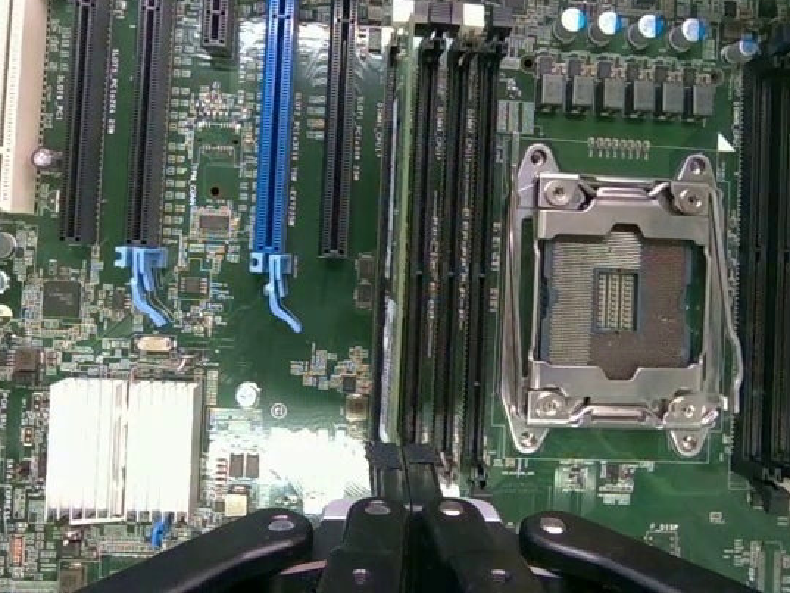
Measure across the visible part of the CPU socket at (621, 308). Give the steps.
Real size ≈ 8.4 cm
Edge pixels: (619, 427), (624, 179)
Size in the image = √((624 - 619)² + (427 - 179)²) = 248 px
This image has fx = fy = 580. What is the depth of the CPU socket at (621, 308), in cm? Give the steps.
Distance from the camera = focal length · real size / size in the image = 580 · 8.4 / 248 = 19.6 cm
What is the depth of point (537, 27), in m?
0.20
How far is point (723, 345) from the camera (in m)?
0.20
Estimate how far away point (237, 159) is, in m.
0.19
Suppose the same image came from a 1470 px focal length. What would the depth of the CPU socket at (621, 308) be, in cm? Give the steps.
Distance from the camera = focal length · real size / size in the image = 1470 · 8.4 / 248 = 49.8 cm
